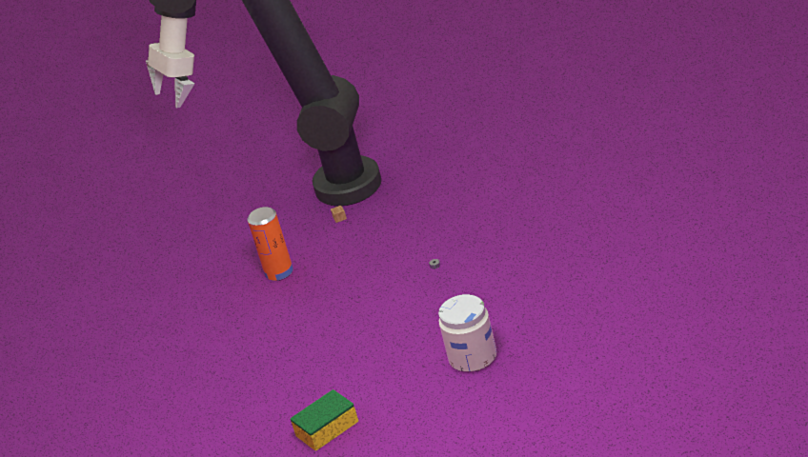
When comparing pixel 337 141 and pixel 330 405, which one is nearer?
pixel 330 405

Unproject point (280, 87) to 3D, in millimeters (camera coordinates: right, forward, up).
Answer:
(-270, 3605, 309)

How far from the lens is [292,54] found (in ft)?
9.87

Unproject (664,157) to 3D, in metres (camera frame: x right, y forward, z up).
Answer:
(0.485, 3.070, 0.132)

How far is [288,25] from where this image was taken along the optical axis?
298.4 centimetres

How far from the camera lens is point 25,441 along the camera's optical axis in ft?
9.11

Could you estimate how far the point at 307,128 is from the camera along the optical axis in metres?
3.08

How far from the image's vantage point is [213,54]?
12.462 feet

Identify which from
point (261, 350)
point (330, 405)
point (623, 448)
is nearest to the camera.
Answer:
point (623, 448)

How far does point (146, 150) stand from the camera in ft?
11.48

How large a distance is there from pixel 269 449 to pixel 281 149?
91.6 cm

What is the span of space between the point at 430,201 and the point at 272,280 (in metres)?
0.34

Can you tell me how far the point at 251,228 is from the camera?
2.94 meters

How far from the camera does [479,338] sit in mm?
2642

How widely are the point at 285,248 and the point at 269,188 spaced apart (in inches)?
12.49

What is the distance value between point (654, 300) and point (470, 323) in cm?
33.0

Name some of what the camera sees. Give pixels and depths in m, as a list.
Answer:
- sponge (324, 420): 2.597 m
- can (270, 244): 2.954 m

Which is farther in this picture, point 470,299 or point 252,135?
point 252,135
